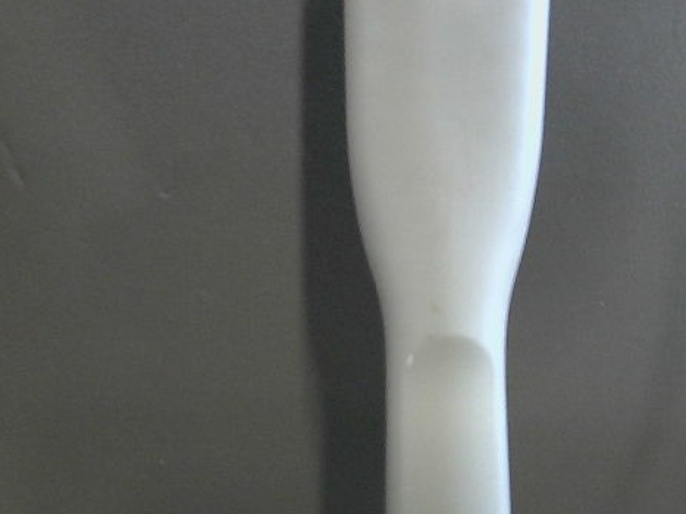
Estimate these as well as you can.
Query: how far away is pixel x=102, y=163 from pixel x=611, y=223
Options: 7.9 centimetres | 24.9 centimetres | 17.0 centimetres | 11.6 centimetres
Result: 17.0 centimetres
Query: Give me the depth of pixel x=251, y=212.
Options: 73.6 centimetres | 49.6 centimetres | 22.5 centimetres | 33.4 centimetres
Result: 22.5 centimetres
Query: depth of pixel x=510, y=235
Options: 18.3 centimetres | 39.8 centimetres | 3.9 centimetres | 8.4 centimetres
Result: 18.3 centimetres
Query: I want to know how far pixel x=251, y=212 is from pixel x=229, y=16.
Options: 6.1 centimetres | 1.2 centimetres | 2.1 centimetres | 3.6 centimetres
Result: 6.1 centimetres
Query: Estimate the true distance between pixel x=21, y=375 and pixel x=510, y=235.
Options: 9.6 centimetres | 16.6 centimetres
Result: 16.6 centimetres
